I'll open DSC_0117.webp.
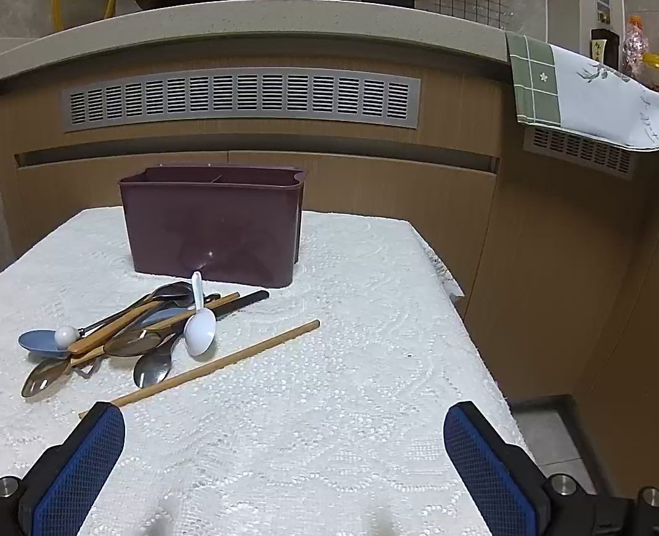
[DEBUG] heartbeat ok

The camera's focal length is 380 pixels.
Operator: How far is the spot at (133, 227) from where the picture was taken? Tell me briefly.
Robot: 353 mm or so.
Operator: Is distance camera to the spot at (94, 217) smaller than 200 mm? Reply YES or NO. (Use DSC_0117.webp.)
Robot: NO
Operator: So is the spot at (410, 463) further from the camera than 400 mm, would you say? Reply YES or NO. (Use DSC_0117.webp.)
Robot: NO
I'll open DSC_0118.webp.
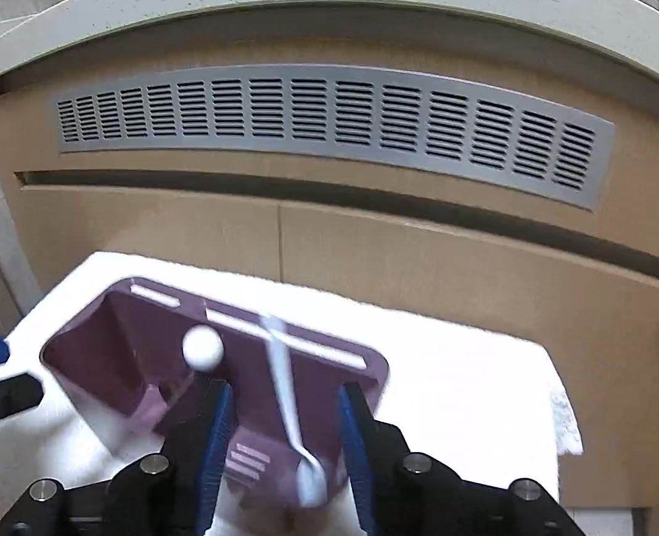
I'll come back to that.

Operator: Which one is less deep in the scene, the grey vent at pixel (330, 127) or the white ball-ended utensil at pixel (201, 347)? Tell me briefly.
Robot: The white ball-ended utensil sits closer.
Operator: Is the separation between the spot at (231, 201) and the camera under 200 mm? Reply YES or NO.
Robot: NO
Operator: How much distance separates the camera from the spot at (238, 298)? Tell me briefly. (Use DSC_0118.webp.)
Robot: Around 381 mm.
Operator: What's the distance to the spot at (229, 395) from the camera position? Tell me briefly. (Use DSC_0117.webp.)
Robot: It's 241 mm away.
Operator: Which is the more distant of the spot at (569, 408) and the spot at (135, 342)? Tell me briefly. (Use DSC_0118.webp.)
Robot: The spot at (569, 408) is deeper.
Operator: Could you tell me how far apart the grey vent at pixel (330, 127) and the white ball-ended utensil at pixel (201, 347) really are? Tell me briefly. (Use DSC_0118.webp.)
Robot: Estimated: 209 mm.
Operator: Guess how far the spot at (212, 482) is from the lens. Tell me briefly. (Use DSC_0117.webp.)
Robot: I'd estimate 178 mm.
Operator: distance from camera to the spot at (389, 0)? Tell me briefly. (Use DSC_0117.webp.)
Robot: About 899 mm from the camera.
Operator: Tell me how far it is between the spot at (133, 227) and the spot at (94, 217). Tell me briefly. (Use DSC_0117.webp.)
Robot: Approximately 254 mm.
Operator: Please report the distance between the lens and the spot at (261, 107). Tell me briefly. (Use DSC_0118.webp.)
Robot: 304 mm from the camera.
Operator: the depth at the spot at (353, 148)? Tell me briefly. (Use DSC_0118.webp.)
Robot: Close to 306 mm.
